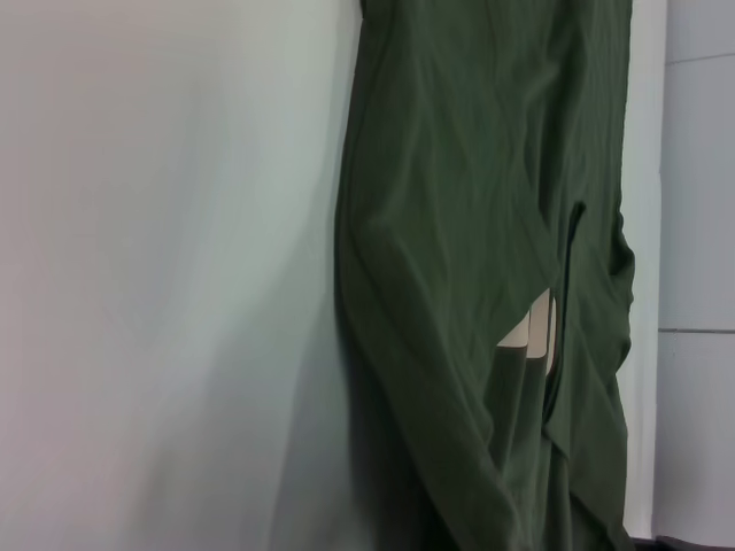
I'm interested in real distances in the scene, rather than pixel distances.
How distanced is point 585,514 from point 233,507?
0.35 metres

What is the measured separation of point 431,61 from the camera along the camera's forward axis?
0.835 feet

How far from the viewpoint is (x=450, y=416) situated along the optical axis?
0.728ft

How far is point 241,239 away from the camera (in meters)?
0.17

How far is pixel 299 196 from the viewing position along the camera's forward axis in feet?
0.63

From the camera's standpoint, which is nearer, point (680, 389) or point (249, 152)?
point (249, 152)

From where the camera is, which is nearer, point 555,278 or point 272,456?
point 272,456

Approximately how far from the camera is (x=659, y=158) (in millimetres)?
911

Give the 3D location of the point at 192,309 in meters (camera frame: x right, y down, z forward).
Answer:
(-0.037, 0.006, 0.155)

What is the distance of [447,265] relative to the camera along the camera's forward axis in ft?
0.83

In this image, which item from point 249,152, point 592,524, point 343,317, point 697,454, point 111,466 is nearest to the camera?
point 111,466

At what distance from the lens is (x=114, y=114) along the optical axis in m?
0.14

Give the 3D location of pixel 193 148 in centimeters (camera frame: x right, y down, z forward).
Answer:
(-3.7, -2.9, 15.6)

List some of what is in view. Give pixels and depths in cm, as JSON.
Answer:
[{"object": "shirt", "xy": [481, 230], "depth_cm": 30.3}]

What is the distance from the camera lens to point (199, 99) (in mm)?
158

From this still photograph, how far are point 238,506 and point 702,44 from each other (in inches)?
40.49

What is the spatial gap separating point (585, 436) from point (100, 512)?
14.05 inches

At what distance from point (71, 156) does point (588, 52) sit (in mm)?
383
